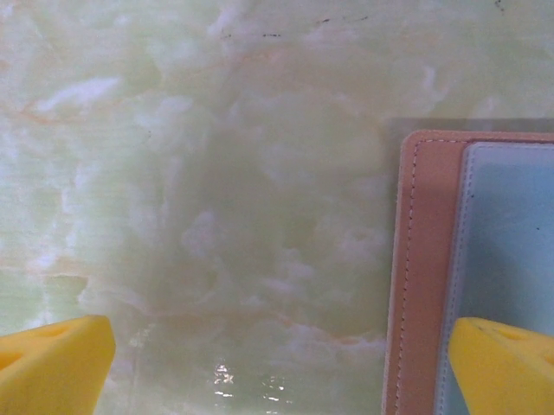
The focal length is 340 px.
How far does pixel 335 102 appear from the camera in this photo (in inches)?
4.09

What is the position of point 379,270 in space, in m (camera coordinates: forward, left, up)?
(0.102, -0.031, -0.019)

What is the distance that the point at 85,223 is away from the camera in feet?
0.37

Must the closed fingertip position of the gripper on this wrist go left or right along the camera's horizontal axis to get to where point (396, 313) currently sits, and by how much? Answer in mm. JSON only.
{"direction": "right", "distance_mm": 34}

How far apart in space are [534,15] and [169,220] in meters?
0.12

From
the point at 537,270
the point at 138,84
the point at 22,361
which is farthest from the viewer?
the point at 138,84

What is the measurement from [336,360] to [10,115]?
5.28 inches

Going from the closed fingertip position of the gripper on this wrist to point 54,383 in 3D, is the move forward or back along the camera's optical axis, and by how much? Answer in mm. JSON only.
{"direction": "back", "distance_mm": 24}

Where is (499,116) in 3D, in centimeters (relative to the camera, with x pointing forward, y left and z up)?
(9.9, -6.6, 2.7)

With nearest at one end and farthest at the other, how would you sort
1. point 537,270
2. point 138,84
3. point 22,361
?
1. point 22,361
2. point 537,270
3. point 138,84

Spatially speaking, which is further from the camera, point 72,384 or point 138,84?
point 138,84

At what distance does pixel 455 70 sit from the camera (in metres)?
0.10

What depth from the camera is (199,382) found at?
10.8 cm

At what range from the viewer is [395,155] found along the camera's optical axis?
0.10m

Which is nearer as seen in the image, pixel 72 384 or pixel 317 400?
pixel 72 384

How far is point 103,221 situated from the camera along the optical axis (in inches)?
4.37

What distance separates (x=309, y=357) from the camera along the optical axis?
10.4cm

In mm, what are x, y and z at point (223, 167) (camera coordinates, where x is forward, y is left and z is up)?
(107, 17, 13)

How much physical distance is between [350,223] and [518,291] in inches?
1.89

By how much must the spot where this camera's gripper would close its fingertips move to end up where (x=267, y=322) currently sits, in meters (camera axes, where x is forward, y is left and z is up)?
(0.010, 0.004, -0.006)

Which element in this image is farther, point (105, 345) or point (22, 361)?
point (105, 345)

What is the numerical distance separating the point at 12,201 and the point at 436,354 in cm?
14.5

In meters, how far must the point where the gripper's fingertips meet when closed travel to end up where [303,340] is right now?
0.02

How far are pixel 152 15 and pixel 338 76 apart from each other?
6.4 cm

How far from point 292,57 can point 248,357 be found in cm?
9.5

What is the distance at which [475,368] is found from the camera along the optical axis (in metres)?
0.08

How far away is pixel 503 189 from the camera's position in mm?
89
